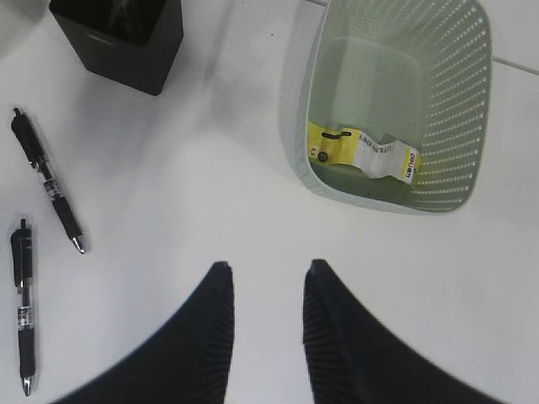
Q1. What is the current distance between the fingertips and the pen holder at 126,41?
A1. 10.0 in from the fingertips.

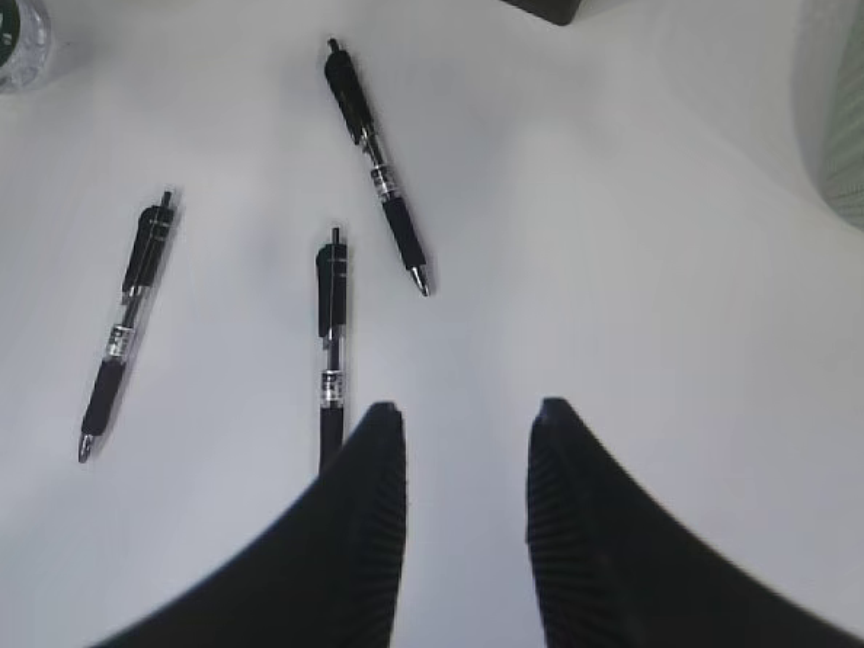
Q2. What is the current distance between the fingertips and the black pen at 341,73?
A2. 11.8 in from the fingertips.

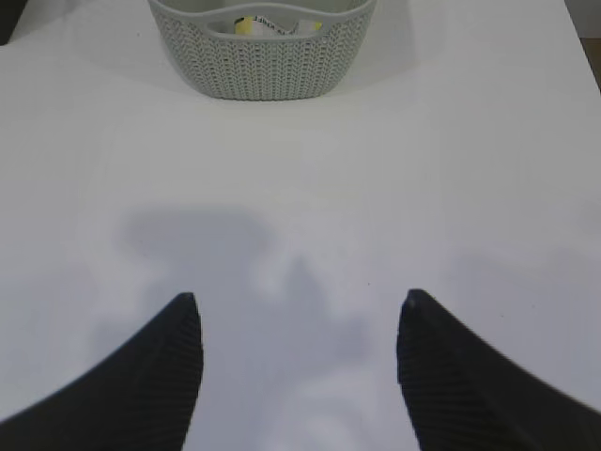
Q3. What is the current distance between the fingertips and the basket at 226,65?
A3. 9.0 in from the fingertips.

